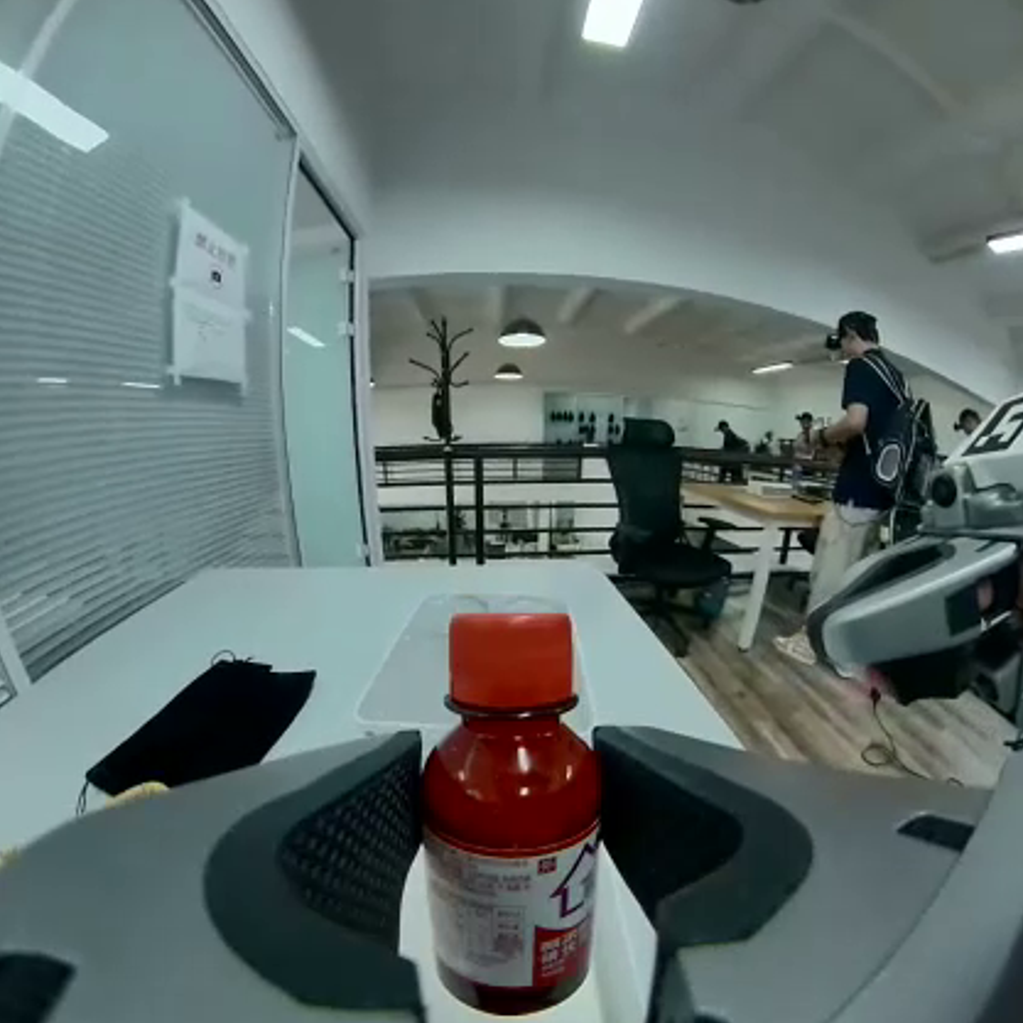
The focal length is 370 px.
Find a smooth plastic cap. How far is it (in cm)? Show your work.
Location: (506, 661)
Edge pixels: (450, 662), (570, 662)
Apparent span = 570 - 450 = 120 px
True span ≈ 2.7 cm
Depth = focal length * true span / apparent span = 370 * 2.7 / 120 = 8.3 cm
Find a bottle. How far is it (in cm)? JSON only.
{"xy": [511, 788], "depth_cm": 7.1}
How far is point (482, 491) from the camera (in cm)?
245.1
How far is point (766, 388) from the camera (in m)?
4.183
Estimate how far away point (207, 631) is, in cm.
53.6
